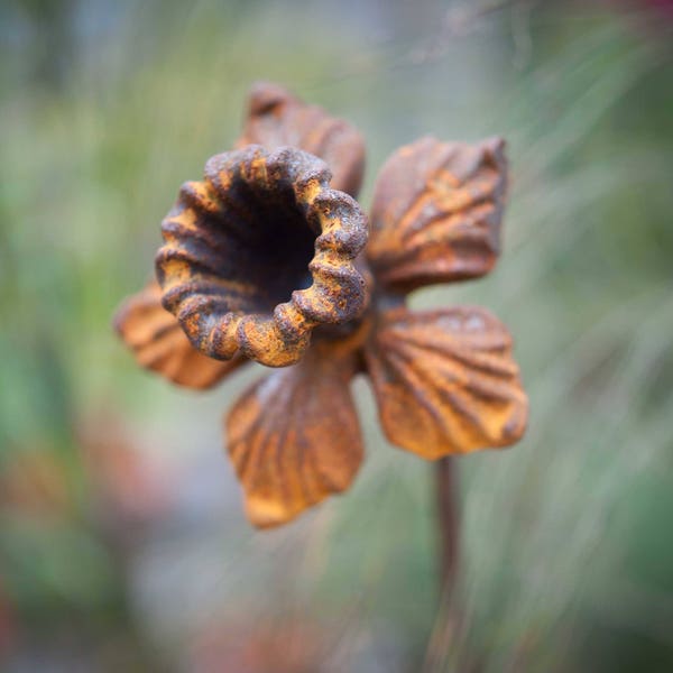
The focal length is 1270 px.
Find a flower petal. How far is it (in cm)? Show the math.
Location: (296, 436)
Opposite edges: (258, 526), (332, 351)
Apparent span = sqrt((332 - 258)**2 + (526 - 351)**2) = 190 px
Real span ~ 4.2 cm
Depth = focal length * real span / apparent span = 1270 * 4.2 / 190 = 28.1 cm
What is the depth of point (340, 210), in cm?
23.2
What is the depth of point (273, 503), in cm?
28.5
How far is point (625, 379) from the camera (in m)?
0.39
